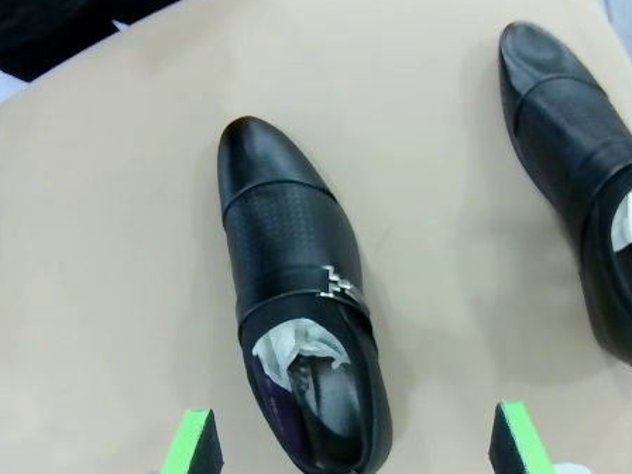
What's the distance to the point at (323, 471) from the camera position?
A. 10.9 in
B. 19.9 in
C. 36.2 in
A

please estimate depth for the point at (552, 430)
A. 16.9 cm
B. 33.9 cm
B

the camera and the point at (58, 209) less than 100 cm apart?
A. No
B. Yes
B

